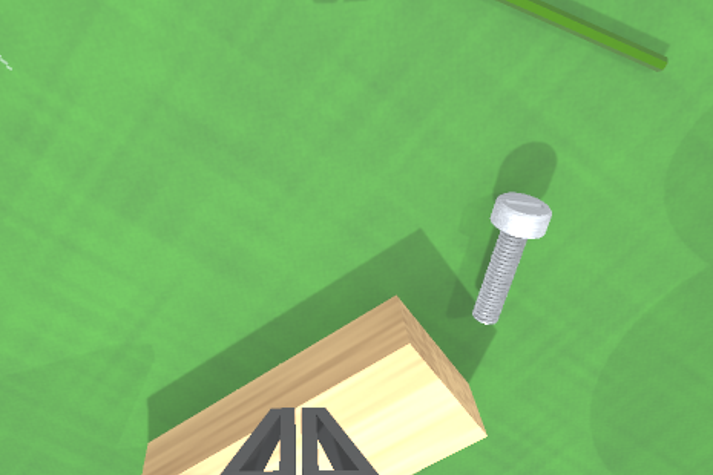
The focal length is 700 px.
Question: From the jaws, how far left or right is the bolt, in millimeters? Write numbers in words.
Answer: forty-four millimetres right

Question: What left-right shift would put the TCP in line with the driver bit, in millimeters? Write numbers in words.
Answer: forty-four millimetres right

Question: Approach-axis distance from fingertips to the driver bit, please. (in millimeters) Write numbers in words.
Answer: fifty-one millimetres

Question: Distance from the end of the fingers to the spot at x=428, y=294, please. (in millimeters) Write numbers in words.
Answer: sixty-one millimetres

